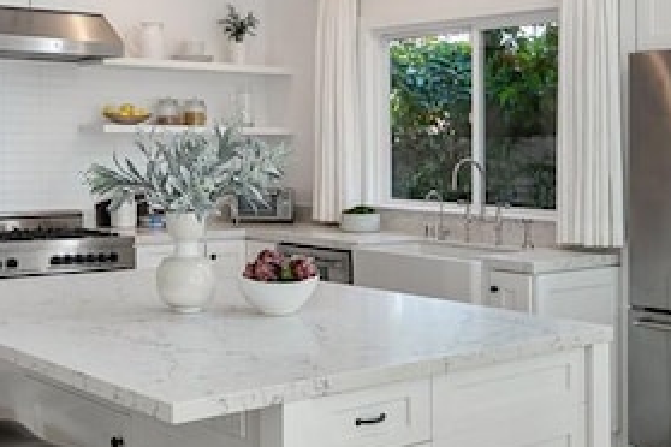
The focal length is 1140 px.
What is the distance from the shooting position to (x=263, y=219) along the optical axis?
21.7 feet

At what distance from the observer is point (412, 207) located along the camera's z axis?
247 inches

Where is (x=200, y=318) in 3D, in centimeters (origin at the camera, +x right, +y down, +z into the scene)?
(-37, 26, 307)

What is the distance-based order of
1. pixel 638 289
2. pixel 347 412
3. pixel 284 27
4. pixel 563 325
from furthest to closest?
pixel 284 27 → pixel 638 289 → pixel 563 325 → pixel 347 412

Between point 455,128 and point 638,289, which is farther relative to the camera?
point 455,128

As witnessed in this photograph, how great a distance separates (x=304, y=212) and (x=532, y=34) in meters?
1.85

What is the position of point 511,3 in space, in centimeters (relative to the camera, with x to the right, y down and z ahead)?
(84, -106, 559)

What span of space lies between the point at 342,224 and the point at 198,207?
3.19m

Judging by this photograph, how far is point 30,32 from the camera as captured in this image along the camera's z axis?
539 centimetres

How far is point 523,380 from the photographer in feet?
9.12

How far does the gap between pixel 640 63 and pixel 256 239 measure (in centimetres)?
227

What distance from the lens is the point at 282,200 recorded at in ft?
21.9

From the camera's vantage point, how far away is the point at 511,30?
5765 mm

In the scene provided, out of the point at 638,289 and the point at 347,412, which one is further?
the point at 638,289

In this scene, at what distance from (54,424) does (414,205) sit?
346cm

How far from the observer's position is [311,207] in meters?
6.73

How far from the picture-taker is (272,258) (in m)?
3.13

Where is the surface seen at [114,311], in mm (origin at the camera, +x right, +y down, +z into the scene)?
(-633, 251, 3210)

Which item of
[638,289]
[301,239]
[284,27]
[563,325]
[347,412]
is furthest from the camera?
[284,27]

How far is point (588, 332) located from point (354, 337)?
24.0 inches

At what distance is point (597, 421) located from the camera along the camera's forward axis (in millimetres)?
2961

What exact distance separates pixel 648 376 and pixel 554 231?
2.91 feet
